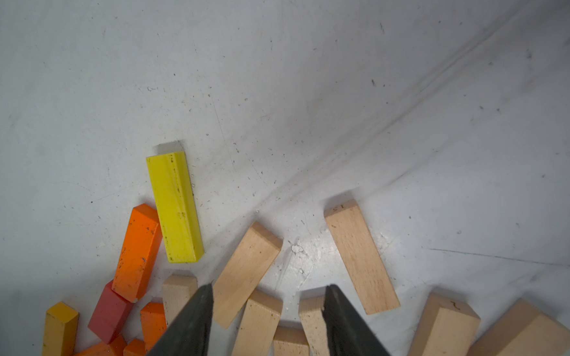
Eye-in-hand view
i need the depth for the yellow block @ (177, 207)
Approximately 17.6 cm
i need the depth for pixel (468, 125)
Approximately 14.8 cm
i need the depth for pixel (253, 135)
Approximately 17.0 cm
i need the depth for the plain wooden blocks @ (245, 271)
Approximately 17.6 cm
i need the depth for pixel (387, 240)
Approximately 16.8 cm
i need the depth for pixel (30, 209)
Approximately 22.3 cm
